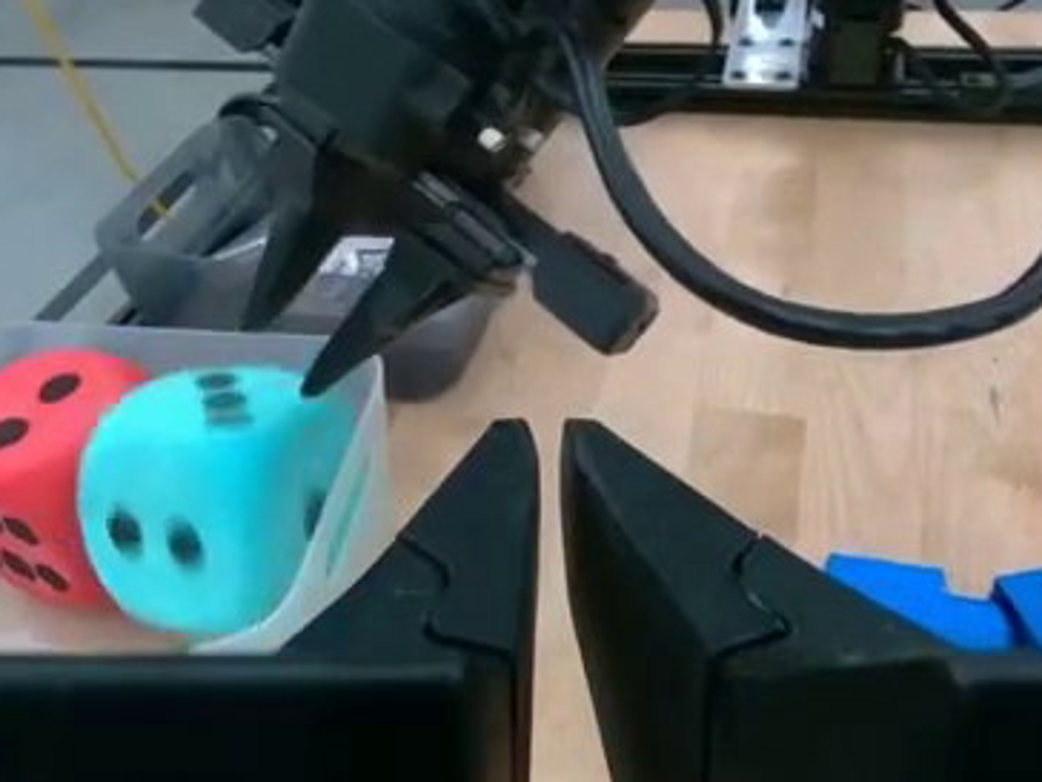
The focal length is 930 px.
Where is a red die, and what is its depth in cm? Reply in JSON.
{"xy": [12, 436], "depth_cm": 35.7}
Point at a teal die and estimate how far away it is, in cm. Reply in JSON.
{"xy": [216, 451], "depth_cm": 31.8}
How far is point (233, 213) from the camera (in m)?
0.541
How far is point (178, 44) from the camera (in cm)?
306.2
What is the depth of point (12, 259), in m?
2.182
